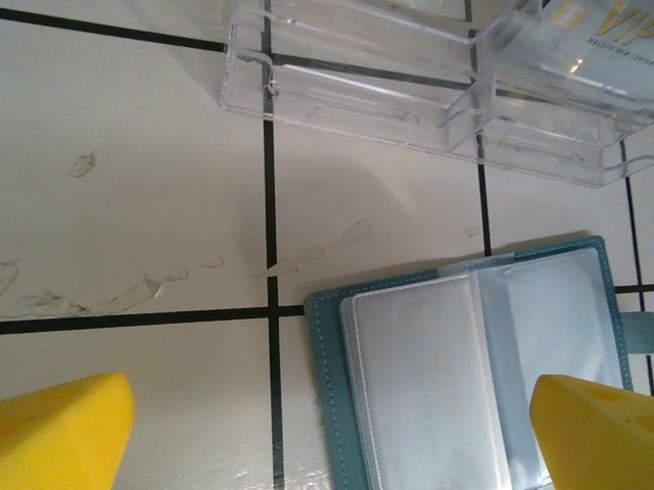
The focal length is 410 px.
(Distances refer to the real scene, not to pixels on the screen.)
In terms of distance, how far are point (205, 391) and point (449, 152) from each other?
14.0 cm

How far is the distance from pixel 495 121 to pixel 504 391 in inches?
4.83

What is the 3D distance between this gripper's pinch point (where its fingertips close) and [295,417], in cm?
6.1

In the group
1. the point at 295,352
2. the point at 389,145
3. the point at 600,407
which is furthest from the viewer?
the point at 389,145

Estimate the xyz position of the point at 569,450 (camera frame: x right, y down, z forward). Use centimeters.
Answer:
(4.9, 4.0, 7.9)

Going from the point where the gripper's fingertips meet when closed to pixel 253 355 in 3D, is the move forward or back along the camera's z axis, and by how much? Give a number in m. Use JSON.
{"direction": "forward", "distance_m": 0.050}

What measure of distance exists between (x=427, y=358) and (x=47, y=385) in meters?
0.13

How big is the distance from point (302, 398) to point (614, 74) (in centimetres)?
18.1

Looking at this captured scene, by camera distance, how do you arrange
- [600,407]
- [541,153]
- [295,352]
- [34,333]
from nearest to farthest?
1. [600,407]
2. [34,333]
3. [295,352]
4. [541,153]

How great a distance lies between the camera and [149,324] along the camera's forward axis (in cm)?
13.4

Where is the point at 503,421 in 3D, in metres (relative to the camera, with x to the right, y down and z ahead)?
(0.074, 0.072, 0.167)

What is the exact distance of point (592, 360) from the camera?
0.19m

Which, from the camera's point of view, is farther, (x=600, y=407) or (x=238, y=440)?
(x=238, y=440)

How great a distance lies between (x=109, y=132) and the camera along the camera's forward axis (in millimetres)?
136

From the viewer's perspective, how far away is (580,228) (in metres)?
0.20

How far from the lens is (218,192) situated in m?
0.15

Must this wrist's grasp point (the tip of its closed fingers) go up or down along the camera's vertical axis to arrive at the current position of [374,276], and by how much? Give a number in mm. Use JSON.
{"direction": "up", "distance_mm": 23}

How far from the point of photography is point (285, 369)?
0.484 feet

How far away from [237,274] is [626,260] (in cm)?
20.4

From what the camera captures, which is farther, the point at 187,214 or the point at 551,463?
the point at 187,214

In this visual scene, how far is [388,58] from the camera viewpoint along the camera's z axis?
0.18 metres

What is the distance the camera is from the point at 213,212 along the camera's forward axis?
145 mm

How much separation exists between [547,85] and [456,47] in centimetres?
4.5

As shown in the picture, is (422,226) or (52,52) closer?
(52,52)

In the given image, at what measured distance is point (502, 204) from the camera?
0.620 feet

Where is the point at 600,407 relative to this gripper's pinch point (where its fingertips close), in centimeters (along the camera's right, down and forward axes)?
(4.9, -0.5, -2.0)

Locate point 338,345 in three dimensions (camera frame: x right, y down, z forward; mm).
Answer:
(5, 37, 151)
